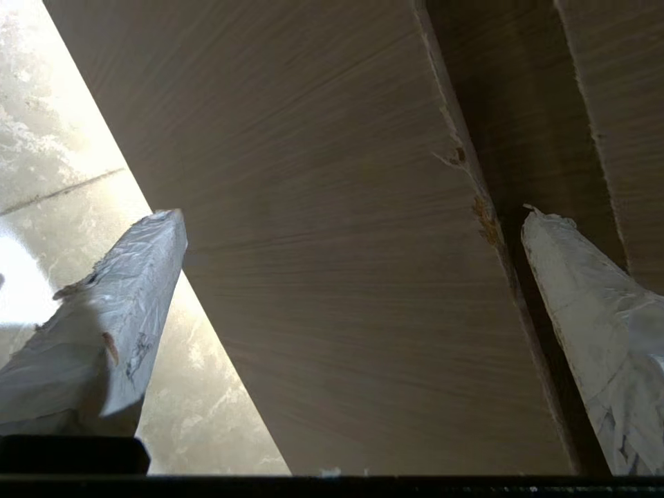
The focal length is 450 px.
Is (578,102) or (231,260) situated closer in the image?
(578,102)

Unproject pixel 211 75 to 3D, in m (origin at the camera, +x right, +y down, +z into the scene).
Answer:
(-0.053, -0.076, 0.190)

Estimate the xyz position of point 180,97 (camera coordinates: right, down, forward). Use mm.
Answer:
(-75, -75, 215)

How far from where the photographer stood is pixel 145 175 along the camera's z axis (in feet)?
0.940

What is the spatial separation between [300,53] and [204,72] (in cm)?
6.3

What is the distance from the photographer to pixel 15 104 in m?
0.432

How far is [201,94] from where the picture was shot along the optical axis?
0.663 feet

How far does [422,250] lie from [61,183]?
1.437 ft

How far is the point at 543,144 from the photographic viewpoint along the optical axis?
4.63 inches

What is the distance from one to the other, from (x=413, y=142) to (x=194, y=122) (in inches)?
4.96

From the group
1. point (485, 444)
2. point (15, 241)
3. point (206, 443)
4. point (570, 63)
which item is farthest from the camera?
point (206, 443)

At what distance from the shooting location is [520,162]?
0.124 meters

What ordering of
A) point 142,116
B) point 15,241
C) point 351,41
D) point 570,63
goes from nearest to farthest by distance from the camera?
point 570,63, point 351,41, point 142,116, point 15,241

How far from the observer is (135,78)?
237 mm

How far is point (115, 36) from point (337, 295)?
0.596 ft

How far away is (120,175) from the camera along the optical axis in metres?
0.490

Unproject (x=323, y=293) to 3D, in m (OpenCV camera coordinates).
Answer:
(-0.005, 0.021, 0.210)

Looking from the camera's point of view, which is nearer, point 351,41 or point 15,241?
point 351,41

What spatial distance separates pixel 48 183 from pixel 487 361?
1.519 ft

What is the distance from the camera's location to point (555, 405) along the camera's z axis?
15.1 cm

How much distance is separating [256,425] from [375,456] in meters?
0.359

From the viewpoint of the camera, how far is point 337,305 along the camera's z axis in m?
0.207

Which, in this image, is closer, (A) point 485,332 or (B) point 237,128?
(A) point 485,332
